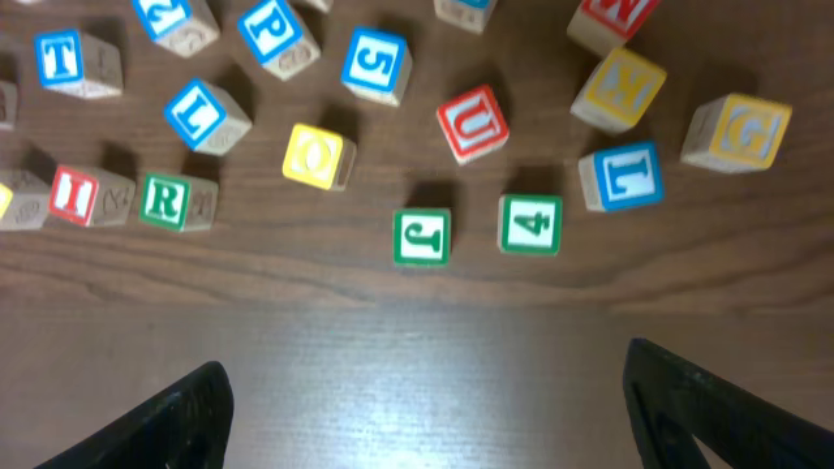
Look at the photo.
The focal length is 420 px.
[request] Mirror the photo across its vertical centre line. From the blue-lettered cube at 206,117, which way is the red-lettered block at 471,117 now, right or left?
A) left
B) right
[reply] A) left
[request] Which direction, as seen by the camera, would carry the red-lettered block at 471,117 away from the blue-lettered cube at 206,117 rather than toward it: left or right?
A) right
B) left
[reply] A) right
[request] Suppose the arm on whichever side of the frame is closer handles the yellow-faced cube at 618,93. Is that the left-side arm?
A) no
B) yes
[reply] A) no
